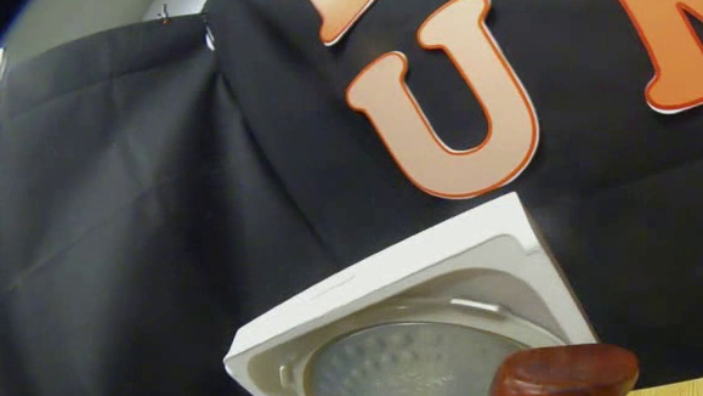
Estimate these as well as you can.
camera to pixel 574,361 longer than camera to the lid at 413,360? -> No
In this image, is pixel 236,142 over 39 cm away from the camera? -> Yes
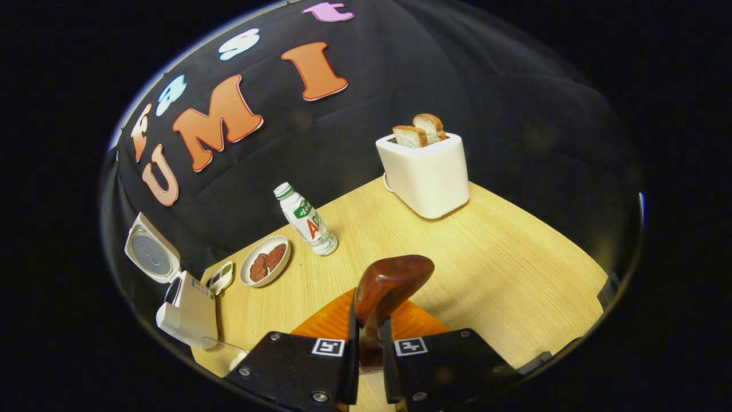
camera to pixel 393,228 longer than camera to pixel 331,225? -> No
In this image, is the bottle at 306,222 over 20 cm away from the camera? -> Yes
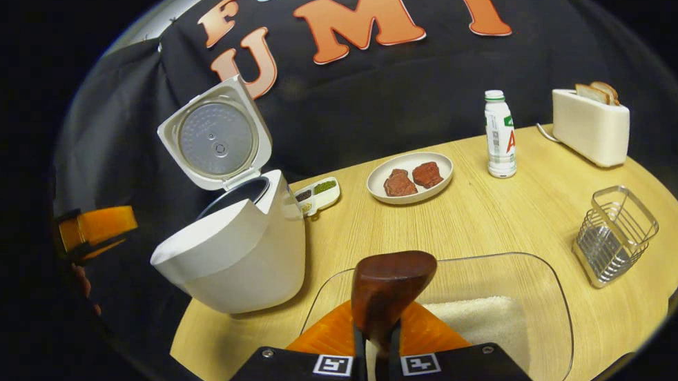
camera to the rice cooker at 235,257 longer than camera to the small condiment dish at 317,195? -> No
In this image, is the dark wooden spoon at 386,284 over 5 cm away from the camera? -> Yes
